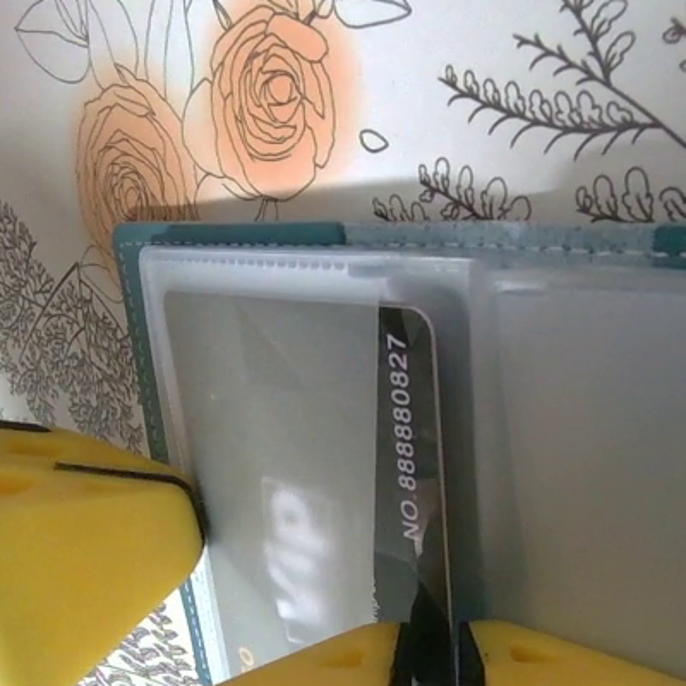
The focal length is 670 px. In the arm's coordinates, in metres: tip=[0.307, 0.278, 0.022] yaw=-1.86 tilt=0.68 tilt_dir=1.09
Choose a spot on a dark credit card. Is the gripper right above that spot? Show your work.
Dark credit card: at (405, 431)
Going straight down, the gripper lands at: (438, 650)
Gap right in the image ≈ -0.002 m
Gap up in the image ≈ 0.033 m
Image right, in the arm's axes = (cos(yaw), sin(yaw)) = (cos(-1.86), sin(-1.86)) = (-0.285, -0.958)
Image up, in the arm's axes = (-sin(yaw), cos(yaw)) = (0.958, -0.285)
Move = gap right × image right + gap up × image up = -0.002 × (-0.285, -0.958) + 0.033 × (0.958, -0.285) = (0.032, -0.007) m
New position = tip + move = (0.307, 0.278) + (0.032, -0.007) = (0.339, 0.271) m
Length of the move = √(0.032² + (-0.007)²) = 0.033 m
Lined up (within 0.02 m)? 0.033 ≥ 0.02, so no
